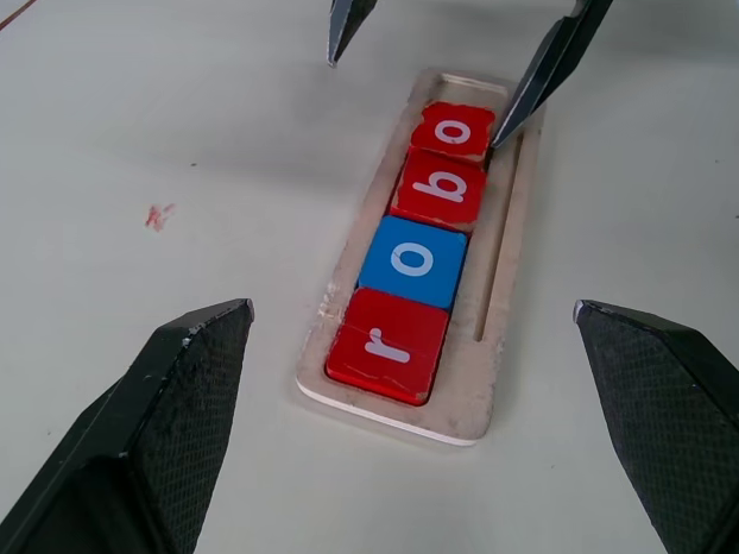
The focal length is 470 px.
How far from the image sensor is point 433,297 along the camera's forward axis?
0.480ft

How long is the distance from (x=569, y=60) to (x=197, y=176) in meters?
0.144

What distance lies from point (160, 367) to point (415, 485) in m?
0.087

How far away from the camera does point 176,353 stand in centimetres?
6.8

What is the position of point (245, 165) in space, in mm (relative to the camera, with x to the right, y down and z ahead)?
(-48, -43, 183)

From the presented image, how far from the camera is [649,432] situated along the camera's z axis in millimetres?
76

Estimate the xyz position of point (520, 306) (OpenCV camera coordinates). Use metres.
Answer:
(0.051, 0.010, 0.159)

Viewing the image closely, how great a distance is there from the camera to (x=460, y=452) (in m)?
0.134

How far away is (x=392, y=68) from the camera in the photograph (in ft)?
0.724

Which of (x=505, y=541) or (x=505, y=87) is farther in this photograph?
(x=505, y=87)

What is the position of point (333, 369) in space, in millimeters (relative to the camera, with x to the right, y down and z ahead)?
(-10, 26, 133)

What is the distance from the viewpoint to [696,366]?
0.067 m

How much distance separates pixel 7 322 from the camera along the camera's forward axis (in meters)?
0.143

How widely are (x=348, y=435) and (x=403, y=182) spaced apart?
0.291ft

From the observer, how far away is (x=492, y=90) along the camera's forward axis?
214 mm

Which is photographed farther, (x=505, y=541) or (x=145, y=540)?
(x=505, y=541)

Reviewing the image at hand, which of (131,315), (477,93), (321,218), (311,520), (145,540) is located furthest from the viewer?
(477,93)

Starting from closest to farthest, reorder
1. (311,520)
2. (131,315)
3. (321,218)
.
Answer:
(311,520)
(131,315)
(321,218)

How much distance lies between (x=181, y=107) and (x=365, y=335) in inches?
5.16

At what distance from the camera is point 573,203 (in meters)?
0.184

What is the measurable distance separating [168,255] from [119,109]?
78 millimetres

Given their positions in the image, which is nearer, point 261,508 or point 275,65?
point 261,508

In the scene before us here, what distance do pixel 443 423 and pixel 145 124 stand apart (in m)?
0.163
